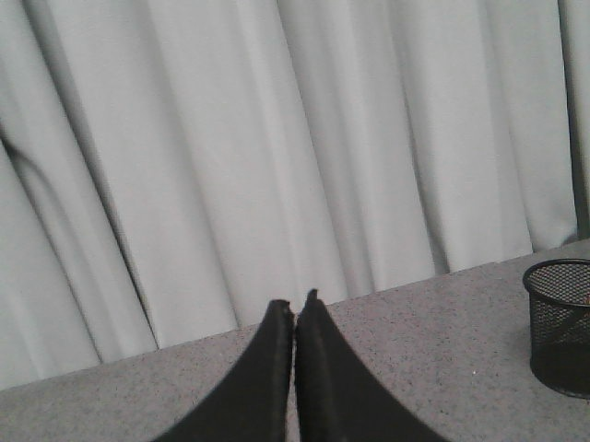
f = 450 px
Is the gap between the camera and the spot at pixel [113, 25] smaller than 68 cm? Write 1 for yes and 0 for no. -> 1
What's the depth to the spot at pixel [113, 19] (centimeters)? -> The depth is 47.6 cm.
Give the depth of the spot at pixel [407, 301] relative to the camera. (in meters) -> Approximately 0.601 m.
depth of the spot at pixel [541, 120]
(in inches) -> About 25.8 in from the camera.
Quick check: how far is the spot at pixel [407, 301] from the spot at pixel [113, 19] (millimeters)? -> Roughly 481 mm.
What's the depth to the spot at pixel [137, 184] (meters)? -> Estimated at 0.523 m.
